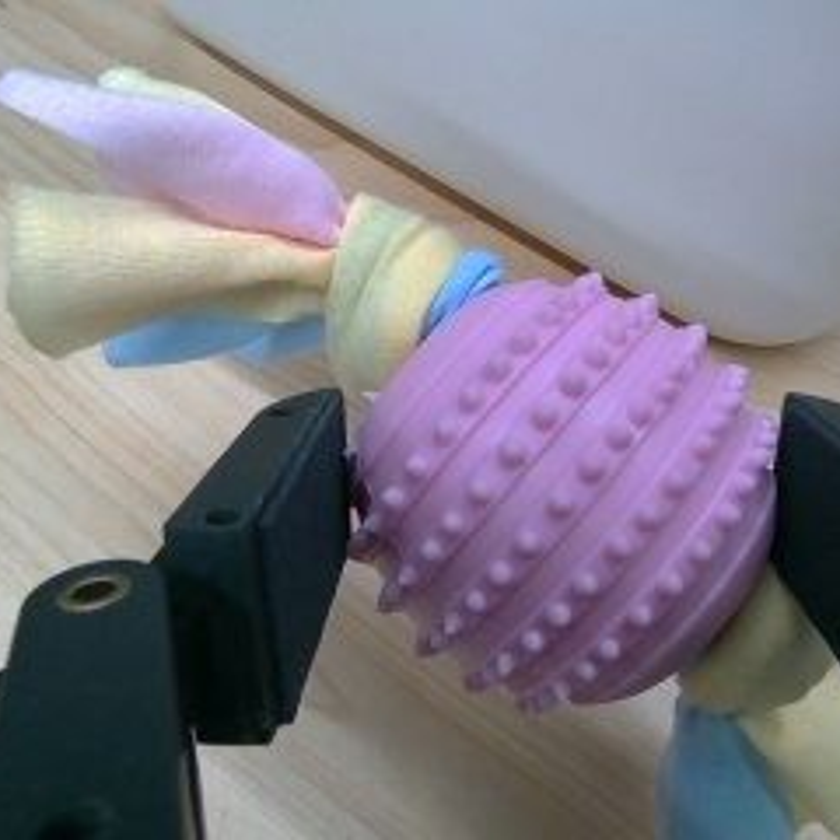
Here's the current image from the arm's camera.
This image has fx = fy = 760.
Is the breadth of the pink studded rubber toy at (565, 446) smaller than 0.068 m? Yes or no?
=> yes
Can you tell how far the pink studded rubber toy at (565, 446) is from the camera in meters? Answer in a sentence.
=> Along the camera's viewing axis, the pink studded rubber toy at (565, 446) is 0.085 m out.
